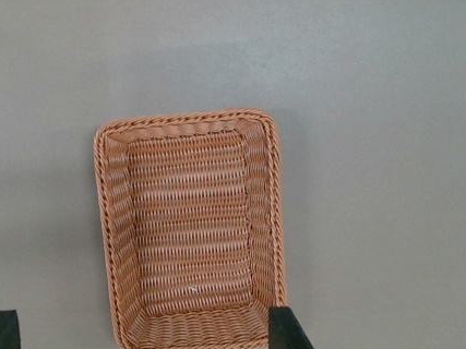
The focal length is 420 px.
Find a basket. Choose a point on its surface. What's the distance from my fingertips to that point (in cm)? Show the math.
Where the fingertips would meet: at (145, 315), depth ≈ 16.4 cm
Basket: at (188, 181), depth ≈ 62.1 cm
Ahead = object depth − fingertip depth = 62.1 − 16.4 = 45.7 cm
Right of the fingertips ≈ 3.3 cm
Down from the fingertips ≈ -3.1 cm
Distance = √(ahead² + right² + down²) = √(45.7² + 3.3² + (-3.1)²) = 45.9 cm
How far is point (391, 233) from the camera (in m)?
0.623
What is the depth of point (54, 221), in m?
0.642
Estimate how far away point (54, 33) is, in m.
0.603
